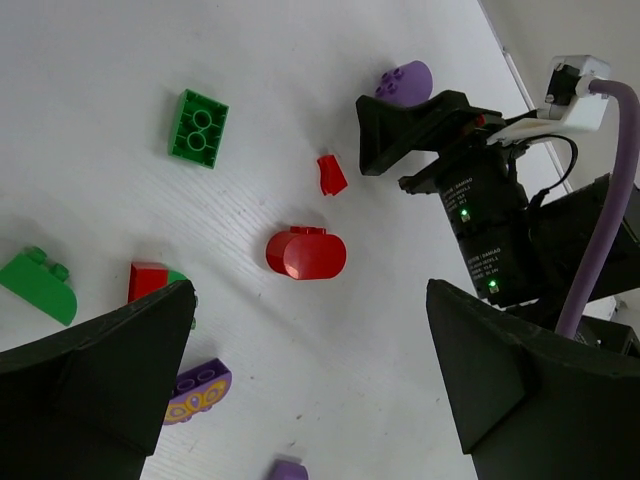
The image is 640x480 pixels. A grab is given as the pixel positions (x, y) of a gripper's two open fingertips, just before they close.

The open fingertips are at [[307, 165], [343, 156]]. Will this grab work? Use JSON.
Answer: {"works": false, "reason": "blocked"}

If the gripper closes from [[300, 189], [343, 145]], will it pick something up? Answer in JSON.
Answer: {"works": false, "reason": "blocked"}

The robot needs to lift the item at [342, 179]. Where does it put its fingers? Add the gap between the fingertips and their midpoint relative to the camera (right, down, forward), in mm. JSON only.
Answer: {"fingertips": [[304, 166], [351, 182]], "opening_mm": 53, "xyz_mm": [6, -65, 359]}

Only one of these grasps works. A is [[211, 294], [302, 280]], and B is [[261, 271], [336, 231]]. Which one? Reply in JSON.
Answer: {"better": "B", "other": "finger_hits_object"}

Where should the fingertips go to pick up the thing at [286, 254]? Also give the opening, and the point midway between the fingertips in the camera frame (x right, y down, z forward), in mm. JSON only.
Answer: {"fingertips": [[300, 287], [302, 214]], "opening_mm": 64, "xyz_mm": [-19, 5, 347]}

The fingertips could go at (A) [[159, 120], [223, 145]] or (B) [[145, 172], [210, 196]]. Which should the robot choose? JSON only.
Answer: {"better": "A", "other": "misses"}

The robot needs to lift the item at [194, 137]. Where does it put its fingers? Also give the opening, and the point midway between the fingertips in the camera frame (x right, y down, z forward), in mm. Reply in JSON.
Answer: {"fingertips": [[155, 119], [227, 145]], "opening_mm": 54, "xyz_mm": [-95, -83, 286]}

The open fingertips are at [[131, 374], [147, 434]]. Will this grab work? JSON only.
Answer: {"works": false, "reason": "misses"}

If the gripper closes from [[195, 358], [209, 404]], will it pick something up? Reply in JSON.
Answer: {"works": true}

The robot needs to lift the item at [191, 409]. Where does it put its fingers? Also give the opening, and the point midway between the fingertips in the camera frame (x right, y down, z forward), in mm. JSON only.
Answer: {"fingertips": [[151, 425], [234, 348]], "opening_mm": 81, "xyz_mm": [-100, 110, 306]}

